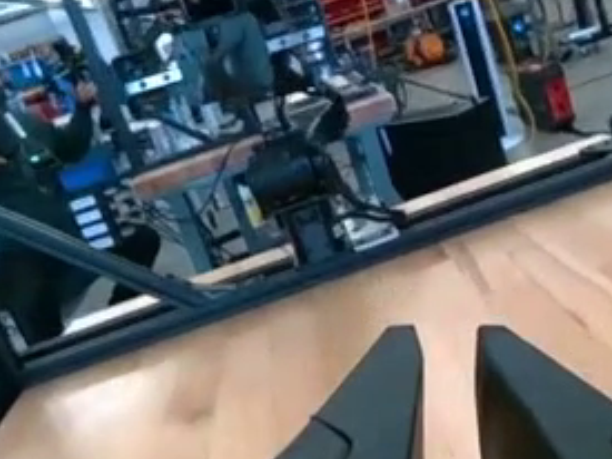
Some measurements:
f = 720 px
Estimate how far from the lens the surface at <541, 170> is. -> Around 32.3 inches
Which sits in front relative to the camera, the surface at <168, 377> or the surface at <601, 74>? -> The surface at <168, 377>
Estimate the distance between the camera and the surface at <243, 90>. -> Around 24.1 inches
